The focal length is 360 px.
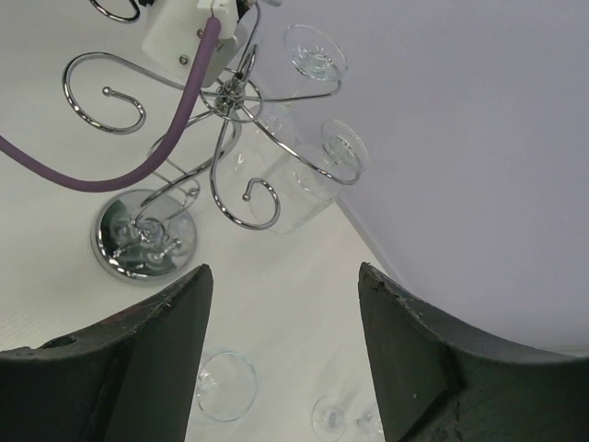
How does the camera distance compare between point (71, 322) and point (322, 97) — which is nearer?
point (71, 322)

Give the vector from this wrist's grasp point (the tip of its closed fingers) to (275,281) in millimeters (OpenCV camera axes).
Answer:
(-29, 80, 481)

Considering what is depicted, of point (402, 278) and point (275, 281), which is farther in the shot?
point (402, 278)

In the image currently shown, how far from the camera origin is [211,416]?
502 mm

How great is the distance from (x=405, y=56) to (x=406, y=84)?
43 mm

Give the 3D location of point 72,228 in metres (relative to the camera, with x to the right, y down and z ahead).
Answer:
(-0.305, 0.006, 0.491)

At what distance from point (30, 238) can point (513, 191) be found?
703 mm

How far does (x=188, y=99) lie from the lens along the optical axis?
182 millimetres

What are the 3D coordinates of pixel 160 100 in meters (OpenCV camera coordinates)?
(-0.236, -0.217, 0.632)

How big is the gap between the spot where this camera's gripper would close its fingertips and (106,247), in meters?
0.43

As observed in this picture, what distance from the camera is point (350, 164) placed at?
731 mm

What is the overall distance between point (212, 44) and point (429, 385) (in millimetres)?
184

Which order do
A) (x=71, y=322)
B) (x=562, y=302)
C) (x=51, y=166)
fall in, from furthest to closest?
1. (x=562, y=302)
2. (x=51, y=166)
3. (x=71, y=322)

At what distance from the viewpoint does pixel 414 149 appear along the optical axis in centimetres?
63.9

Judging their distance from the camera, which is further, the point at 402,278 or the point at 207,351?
the point at 402,278

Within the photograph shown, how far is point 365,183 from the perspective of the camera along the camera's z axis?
29.20 inches

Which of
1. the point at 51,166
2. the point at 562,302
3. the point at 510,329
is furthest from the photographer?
the point at 510,329

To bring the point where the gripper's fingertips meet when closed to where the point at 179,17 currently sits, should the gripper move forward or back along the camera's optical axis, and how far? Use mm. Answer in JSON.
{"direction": "forward", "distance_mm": 50}

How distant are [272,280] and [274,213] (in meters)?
0.13

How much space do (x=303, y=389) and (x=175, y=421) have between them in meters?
0.53

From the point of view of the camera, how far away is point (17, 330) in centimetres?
42.3

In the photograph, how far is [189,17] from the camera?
0.20 m

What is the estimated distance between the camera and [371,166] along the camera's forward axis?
71.3 centimetres

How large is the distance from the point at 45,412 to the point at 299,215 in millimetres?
659

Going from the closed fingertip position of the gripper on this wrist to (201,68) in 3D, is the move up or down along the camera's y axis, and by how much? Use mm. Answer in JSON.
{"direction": "up", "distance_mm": 99}

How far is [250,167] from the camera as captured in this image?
68.7cm

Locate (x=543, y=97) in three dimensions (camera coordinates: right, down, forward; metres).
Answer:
(0.340, -0.173, 0.486)
